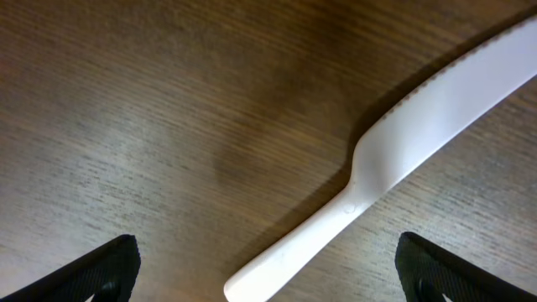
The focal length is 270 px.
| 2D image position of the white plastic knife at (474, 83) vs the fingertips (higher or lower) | higher |
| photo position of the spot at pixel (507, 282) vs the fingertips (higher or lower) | lower |
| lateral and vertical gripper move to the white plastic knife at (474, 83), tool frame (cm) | right: 6, then up: 5 |
